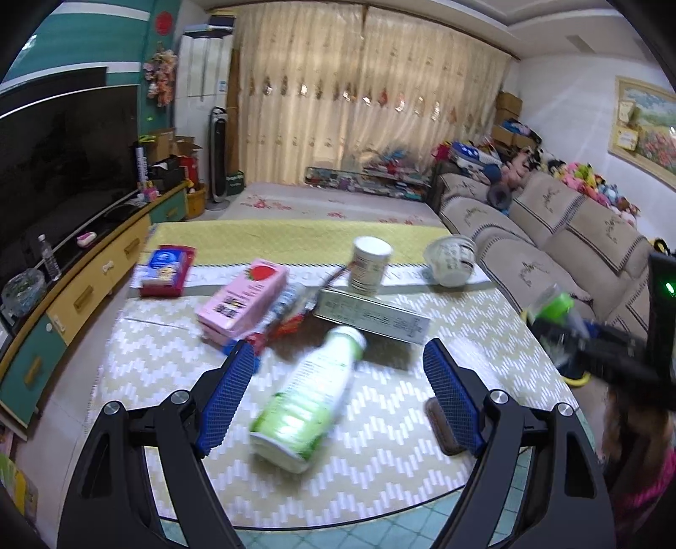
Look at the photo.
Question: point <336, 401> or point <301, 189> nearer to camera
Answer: Looks like point <336, 401>.

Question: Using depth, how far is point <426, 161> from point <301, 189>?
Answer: I get 1.41 meters.

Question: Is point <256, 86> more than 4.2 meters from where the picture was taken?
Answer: No.

